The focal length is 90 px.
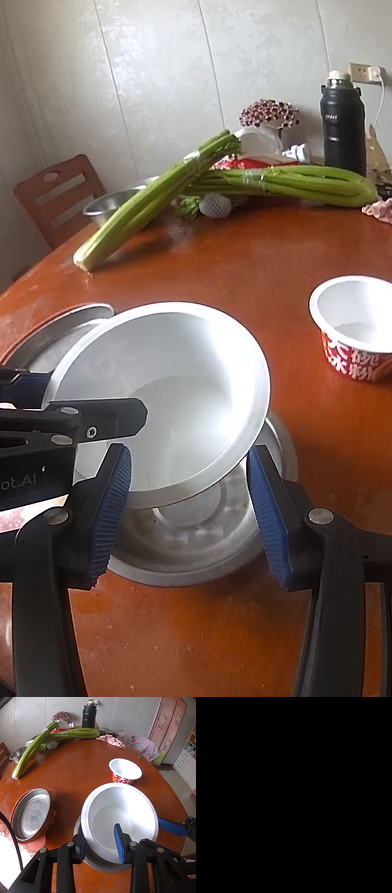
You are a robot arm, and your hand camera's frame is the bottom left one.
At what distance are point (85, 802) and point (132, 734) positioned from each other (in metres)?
1.275

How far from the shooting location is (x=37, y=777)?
29.7 centimetres

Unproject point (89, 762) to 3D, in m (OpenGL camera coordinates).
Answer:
(-0.037, 0.135, -0.366)

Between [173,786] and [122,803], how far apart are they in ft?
7.477

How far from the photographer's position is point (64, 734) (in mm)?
430

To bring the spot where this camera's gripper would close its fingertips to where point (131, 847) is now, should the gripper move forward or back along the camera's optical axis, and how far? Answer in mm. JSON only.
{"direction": "back", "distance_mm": 59}

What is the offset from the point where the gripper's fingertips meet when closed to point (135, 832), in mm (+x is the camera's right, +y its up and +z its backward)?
(54, -15, -6)

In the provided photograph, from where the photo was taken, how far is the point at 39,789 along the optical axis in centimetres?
20.6

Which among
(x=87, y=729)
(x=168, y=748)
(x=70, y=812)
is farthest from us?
(x=168, y=748)

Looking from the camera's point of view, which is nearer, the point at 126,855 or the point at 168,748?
the point at 126,855

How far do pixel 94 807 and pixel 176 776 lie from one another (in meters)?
3.002

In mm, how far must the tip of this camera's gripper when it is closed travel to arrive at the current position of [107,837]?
21

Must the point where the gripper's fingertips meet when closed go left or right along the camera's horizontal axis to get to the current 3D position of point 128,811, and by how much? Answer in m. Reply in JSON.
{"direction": "right", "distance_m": 0.047}

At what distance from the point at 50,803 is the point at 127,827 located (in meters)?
0.155

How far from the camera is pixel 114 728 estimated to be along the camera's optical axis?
3.345 ft

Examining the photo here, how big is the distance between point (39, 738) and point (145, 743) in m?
1.199

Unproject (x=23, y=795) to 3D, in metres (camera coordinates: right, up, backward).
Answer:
(-0.217, 0.003, -0.205)

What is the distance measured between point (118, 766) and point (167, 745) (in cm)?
213.6

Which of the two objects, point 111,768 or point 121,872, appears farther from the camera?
point 111,768

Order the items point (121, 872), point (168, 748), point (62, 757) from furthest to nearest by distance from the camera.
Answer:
point (168, 748) > point (62, 757) > point (121, 872)

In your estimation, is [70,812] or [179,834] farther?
[70,812]

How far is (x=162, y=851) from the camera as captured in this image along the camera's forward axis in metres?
0.054

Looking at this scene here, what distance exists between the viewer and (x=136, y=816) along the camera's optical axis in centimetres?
14.1

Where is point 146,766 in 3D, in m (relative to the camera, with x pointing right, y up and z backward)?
(0.244, 0.152, -0.410)

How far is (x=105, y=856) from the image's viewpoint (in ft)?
0.266

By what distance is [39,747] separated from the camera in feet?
1.353

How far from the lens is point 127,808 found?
0.152m
